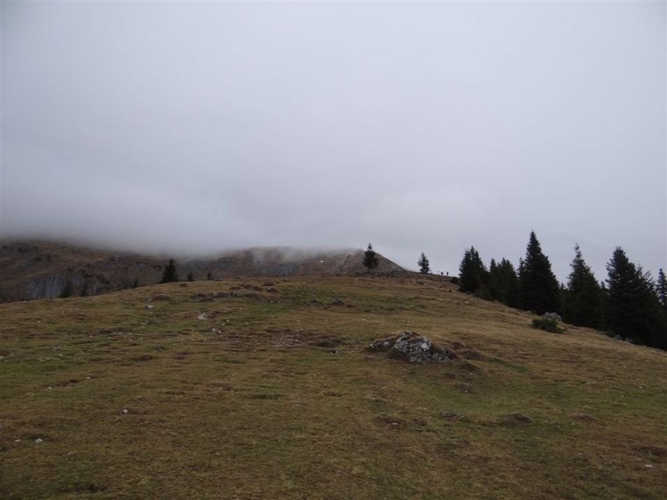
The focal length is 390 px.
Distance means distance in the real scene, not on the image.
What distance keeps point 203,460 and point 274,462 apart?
2.24 meters

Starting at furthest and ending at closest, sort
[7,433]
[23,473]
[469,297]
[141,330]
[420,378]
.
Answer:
[469,297] > [141,330] > [420,378] > [7,433] > [23,473]

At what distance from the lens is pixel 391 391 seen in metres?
20.9

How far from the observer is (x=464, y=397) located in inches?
832

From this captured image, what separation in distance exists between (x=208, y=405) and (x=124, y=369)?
8454mm

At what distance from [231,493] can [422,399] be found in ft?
39.8

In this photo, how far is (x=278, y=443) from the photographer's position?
13992mm

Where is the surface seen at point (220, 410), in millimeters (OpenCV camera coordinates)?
(-4842, 6869, 16844)

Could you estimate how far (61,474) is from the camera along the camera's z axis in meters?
11.1

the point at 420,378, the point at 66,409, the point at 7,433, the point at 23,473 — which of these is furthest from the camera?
the point at 420,378

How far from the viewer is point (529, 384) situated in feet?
77.0

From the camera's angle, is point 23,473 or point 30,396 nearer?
point 23,473

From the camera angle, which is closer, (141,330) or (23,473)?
(23,473)

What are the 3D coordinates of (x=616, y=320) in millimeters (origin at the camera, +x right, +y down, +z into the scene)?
(42783, 10656, 59344)

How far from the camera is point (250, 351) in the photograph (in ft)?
94.2

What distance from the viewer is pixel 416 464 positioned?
1316 cm

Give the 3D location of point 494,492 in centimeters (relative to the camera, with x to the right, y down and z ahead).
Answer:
(480, 725, 1172)

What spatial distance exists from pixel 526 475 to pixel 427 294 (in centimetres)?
5370

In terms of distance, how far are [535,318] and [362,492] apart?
44926 mm

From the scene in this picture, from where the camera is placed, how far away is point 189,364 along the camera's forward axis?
24.5m

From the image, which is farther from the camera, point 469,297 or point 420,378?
point 469,297

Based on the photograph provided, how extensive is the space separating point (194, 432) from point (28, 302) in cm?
4340

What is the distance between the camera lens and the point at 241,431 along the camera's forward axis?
14781 millimetres
